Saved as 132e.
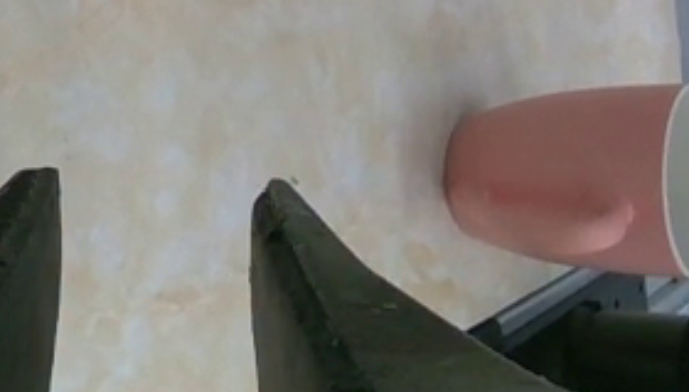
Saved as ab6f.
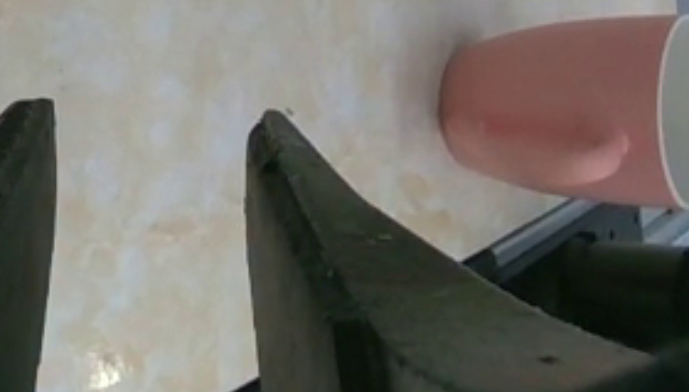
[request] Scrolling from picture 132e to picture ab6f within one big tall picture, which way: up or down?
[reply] down
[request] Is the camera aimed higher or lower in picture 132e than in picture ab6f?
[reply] higher
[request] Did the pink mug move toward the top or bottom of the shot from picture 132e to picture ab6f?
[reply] top
